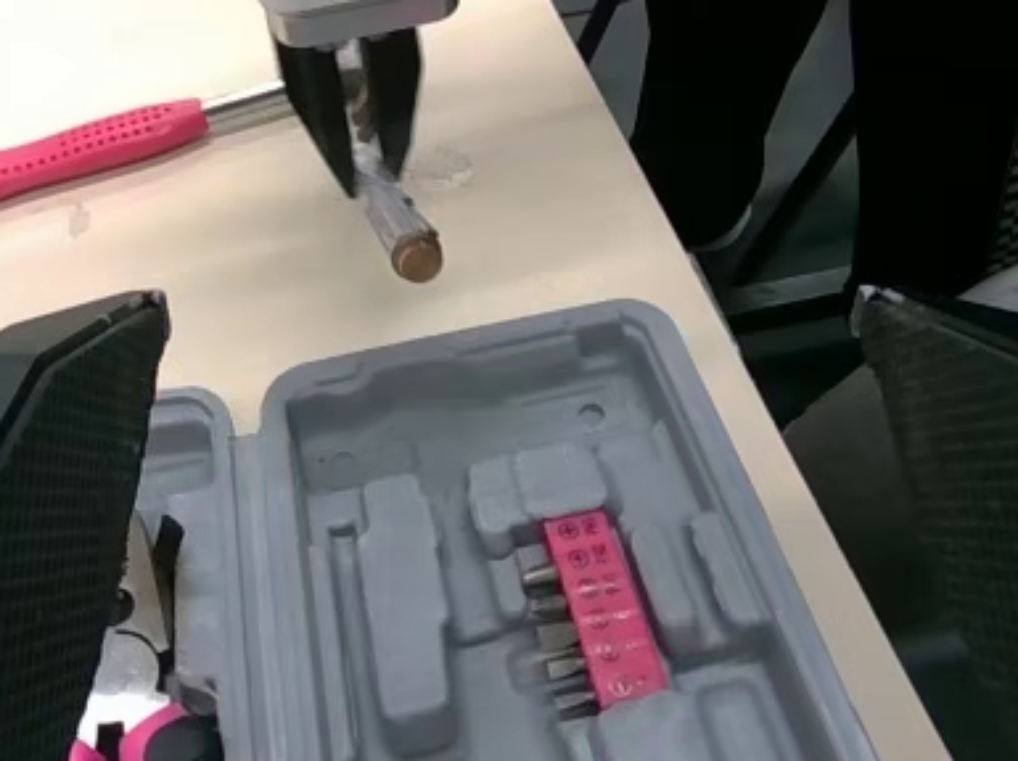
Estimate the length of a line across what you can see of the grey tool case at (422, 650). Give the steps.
Real size ~ 14.2 cm
Edge pixels: (186, 699), (790, 575)
Size in the image = sqrt((790 - 186)**2 + (699 - 575)**2) = 617 px
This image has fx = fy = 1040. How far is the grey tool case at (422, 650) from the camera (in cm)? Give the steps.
Depth = focal length * real size / size in the image = 1040 * 14.2 / 617 = 23.9 cm
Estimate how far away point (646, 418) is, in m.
0.282
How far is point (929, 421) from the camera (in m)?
0.092
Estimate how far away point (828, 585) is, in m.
0.243
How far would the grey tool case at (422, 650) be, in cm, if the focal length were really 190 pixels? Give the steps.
Depth = focal length * real size / size in the image = 190 * 14.2 / 617 = 4.4 cm
